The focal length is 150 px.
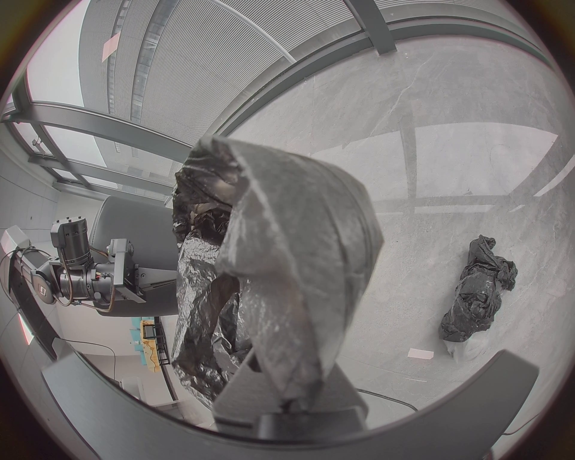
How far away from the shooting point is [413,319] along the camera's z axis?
20.0 cm

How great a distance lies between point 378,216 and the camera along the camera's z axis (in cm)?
27.1

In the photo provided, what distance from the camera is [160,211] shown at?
1.163 ft
